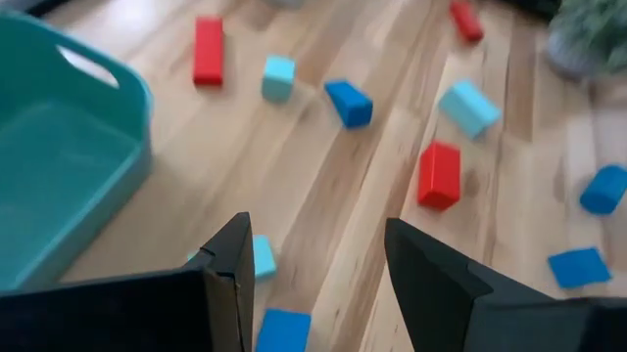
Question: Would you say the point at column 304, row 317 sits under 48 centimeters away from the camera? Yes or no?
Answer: yes

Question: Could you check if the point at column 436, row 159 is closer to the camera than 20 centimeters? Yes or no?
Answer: no

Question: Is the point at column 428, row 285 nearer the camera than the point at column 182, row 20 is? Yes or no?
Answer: yes

